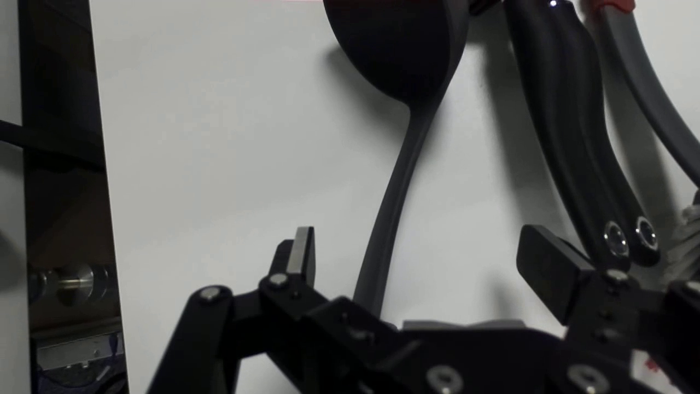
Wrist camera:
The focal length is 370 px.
distance from the black double handle located at (560, 137) to the dark spoon located at (419, 121) is roughly 6 centimeters
Going straight from the point at (244, 271) to the point at (254, 181) covers 5 centimeters.
The black double handle located at (560, 137) appears at a camera distance of 16 centimeters.
Measured point to point, the point at (662, 241) and the point at (32, 175) are 43 centimeters apart.
The dark spoon located at (419, 121) has a depth from the camera of 18 centimeters.
As far as I can tell, the point at (32, 175) is 31 centimeters from the camera.
Relative to the camera, the point at (624, 206) sits at a depth of 16 centimeters.
From the viewpoint, the point at (244, 271) is farther than the point at (662, 241) by approximately 5 centimeters.
